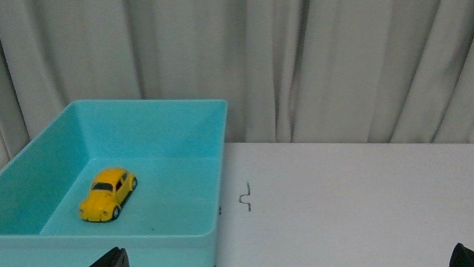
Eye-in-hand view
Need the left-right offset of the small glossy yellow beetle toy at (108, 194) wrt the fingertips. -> 17.9 centimeters to the left, approximately.
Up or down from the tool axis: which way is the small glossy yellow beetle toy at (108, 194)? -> Go down.
